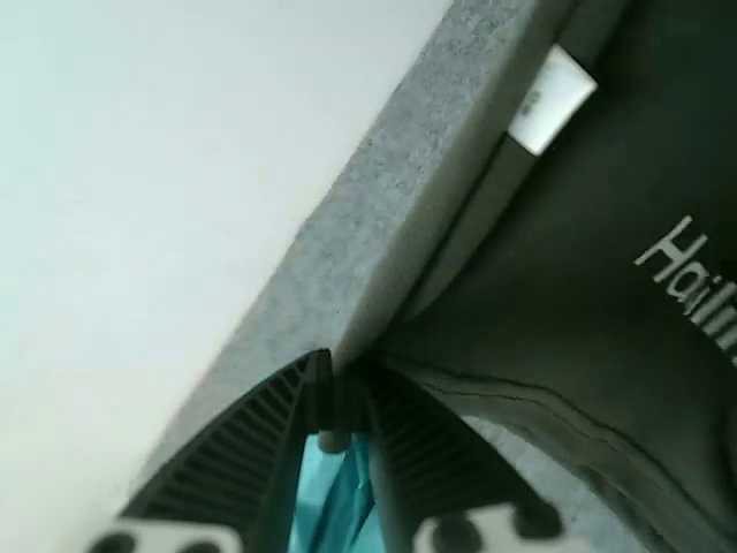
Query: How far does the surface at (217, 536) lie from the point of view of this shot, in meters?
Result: Somewhere near 0.078 meters.
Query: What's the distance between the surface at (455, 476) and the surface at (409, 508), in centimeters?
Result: Roughly 1.1 centimeters in a straight line.
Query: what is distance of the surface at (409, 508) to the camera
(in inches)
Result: Roughly 3.3 inches from the viewpoint.
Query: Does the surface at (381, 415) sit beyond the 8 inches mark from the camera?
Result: no
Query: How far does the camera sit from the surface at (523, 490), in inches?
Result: Approximately 3.4 inches.
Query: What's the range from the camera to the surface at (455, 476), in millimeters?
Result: That's 90 millimeters.
